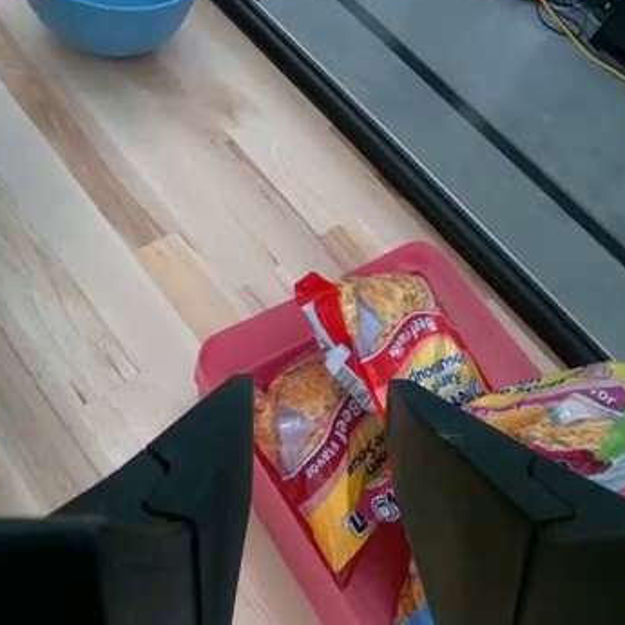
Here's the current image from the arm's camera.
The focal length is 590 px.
**Question:** From the camera's view, to reach the red tray located at column 254, row 346, which way must the red-and-yellow food packet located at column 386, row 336 travel horizontally?
**Answer:** left

**Question:** Moving 10 cm along the pointing direction, do the gripper's fingertips overshoot the red-and-yellow food packet?
**Answer:** no

